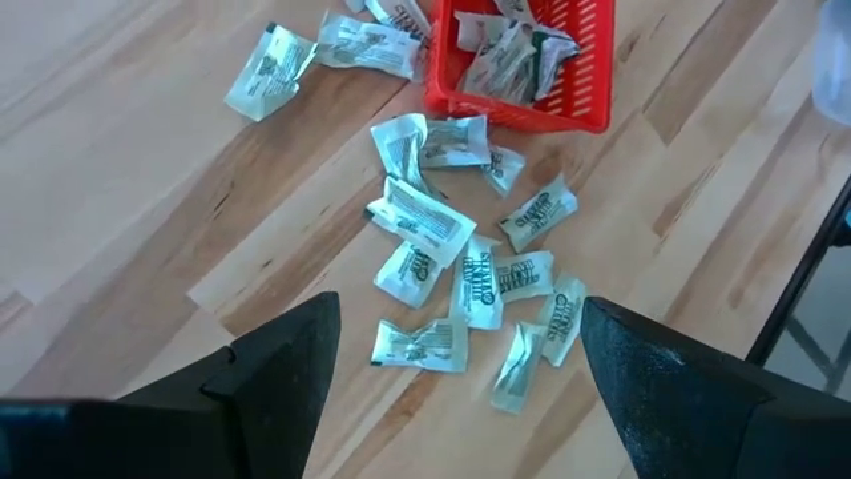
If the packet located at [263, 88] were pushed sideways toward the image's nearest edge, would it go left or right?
Left

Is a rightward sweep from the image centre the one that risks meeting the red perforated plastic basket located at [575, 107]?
Yes

